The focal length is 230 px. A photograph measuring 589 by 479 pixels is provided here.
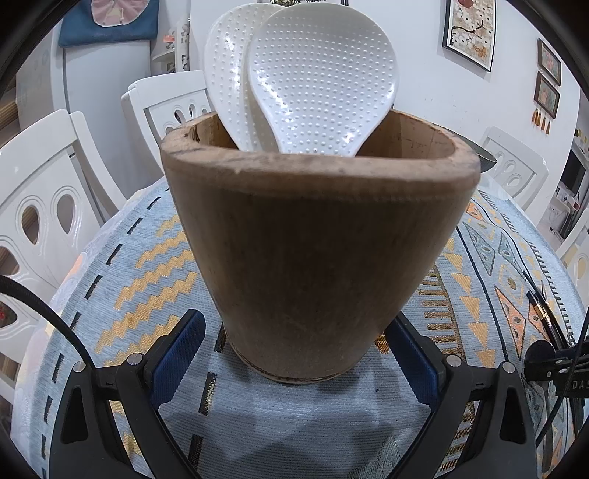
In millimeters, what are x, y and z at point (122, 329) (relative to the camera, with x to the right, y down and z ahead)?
(-123, 58, 120)

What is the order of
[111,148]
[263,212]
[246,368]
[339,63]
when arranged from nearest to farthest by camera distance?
[263,212] < [339,63] < [246,368] < [111,148]

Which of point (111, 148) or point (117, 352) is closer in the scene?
point (117, 352)

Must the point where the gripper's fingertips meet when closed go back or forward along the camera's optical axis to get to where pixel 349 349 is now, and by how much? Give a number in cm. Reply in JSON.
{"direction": "back", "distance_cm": 5.1}

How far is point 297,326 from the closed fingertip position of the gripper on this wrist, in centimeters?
7.1

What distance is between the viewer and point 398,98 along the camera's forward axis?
0.71 m

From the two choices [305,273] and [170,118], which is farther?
[170,118]

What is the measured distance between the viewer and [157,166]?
33.9cm

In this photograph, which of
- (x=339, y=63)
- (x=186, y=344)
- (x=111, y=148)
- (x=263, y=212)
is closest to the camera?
(x=263, y=212)

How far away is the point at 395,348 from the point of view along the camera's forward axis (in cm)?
9.8

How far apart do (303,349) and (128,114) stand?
436mm

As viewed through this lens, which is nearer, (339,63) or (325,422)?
(339,63)

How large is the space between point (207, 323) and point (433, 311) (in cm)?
16.9

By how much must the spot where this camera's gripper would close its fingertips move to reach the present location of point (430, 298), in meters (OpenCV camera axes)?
(0.113, 0.007, 0.030)

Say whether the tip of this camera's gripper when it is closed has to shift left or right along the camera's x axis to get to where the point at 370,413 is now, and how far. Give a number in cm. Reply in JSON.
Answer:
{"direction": "right", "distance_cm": 4.4}

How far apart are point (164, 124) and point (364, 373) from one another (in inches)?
19.89

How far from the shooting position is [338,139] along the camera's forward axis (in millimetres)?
82

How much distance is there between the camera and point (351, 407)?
0.340ft

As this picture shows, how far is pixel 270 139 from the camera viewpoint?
81 millimetres

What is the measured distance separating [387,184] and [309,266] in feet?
0.07

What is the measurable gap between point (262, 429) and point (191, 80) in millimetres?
668

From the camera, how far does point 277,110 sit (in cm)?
7.7

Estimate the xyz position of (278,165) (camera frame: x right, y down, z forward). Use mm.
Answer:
(-2, -12, 31)

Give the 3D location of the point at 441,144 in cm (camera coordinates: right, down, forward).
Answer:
(5.2, -3.6, 6.2)

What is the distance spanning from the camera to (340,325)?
61mm

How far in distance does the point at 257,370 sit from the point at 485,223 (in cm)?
36.1

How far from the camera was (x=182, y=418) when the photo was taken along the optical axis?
89 mm
